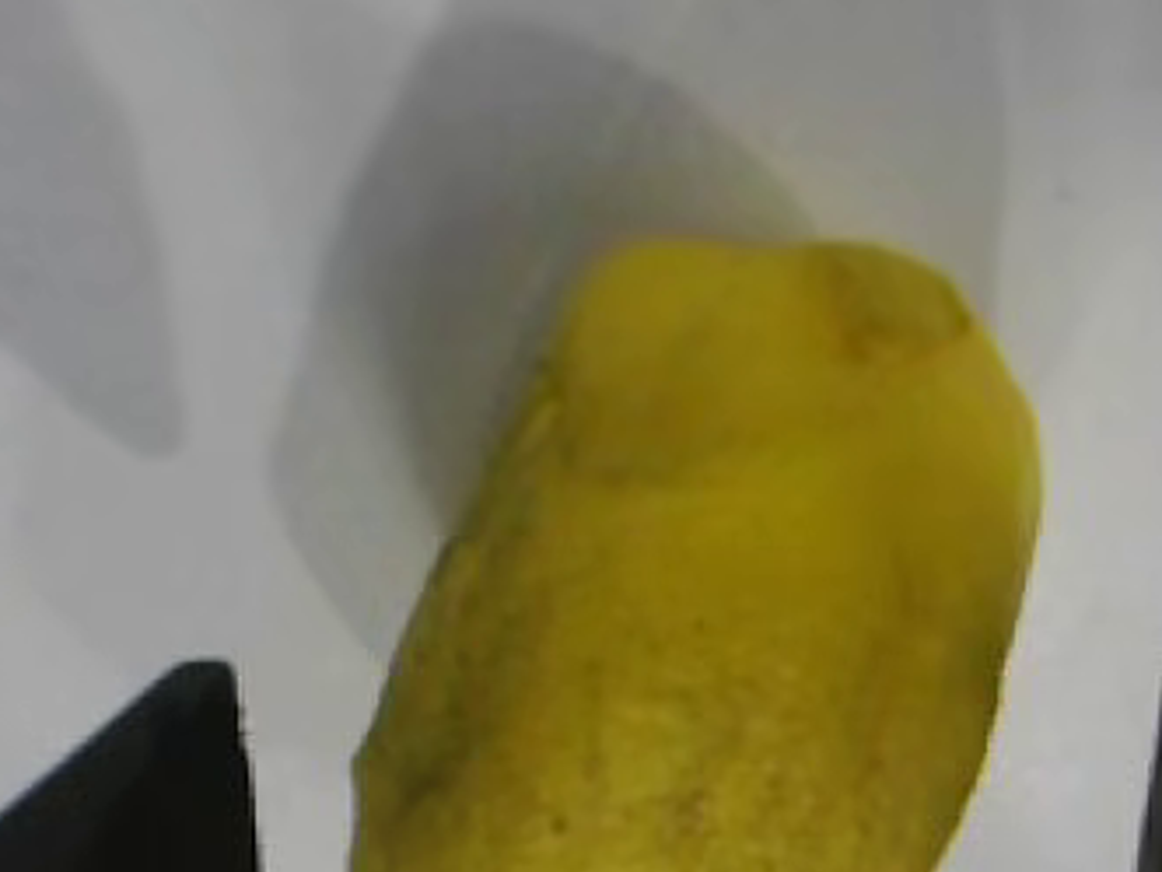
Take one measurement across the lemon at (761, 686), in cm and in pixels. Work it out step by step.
Physical size ~ 4.4 cm
Opposite edges: (448, 539), (974, 787)
Apparent size = sqrt((974 - 448)**2 + (787 - 539)**2) = 582 px
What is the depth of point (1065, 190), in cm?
15.0
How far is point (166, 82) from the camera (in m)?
0.139
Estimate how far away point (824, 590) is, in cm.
11.7
